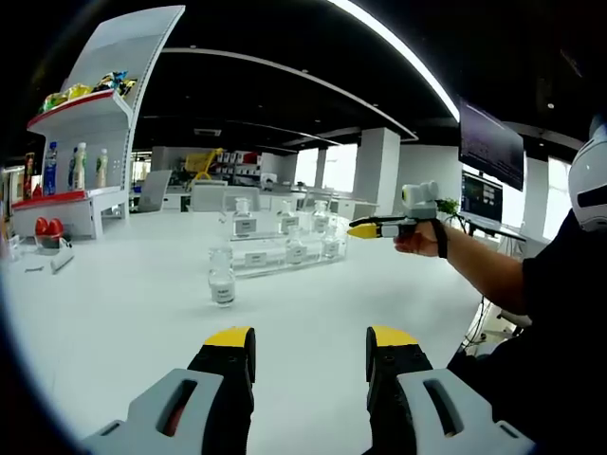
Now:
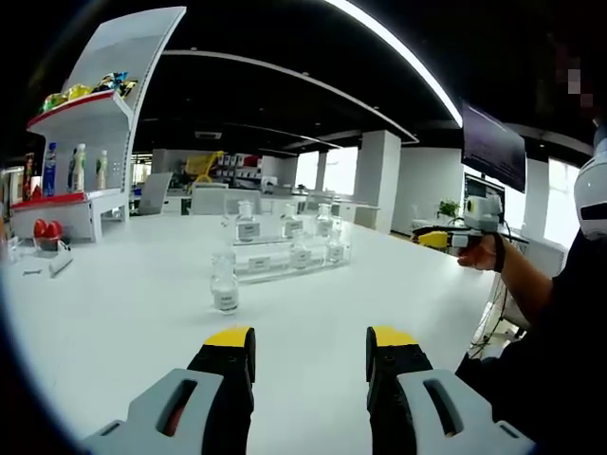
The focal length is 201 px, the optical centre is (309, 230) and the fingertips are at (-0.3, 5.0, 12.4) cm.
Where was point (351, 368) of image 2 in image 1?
[349, 365]
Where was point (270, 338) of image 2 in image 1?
[266, 331]
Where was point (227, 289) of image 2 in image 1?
[223, 283]
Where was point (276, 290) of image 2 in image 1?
[272, 284]
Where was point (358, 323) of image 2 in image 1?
[354, 319]
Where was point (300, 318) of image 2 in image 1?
[295, 312]
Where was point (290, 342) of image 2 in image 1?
[285, 335]
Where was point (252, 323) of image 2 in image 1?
[250, 318]
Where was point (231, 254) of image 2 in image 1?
[227, 249]
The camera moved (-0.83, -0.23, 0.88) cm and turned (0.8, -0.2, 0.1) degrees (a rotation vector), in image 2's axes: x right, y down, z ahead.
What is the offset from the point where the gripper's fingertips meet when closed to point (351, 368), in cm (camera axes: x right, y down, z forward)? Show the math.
Same point in image 1: (349, 365)
Lens distortion: too large to triangulate
Estimated depth ≈ 19.7 cm
Right of the camera ≈ 5.0 cm
Down from the camera ≈ 16.6 cm
From the fingertips = (right, down, depth) − fingertips = (5.0, 16.6, 19.7) − (-0.3, 5.0, 12.4) = (5.3, 11.6, 7.3) cm
If I closed now, would that point be between the fingertips? no
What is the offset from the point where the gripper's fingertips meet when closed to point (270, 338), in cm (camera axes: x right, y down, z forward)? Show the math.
Same point in image 1: (266, 331)
Lens distortion: too large to triangulate
Estimated depth ≈ 23.9 cm
Right of the camera ≈ -5.3 cm
Down from the camera ≈ 14.6 cm
From the fingertips = (right, down, depth) − fingertips = (-5.3, 14.6, 23.9) − (-0.3, 5.0, 12.4) = (-5.0, 9.6, 11.5) cm
If I closed now, would that point be between the fingertips? no
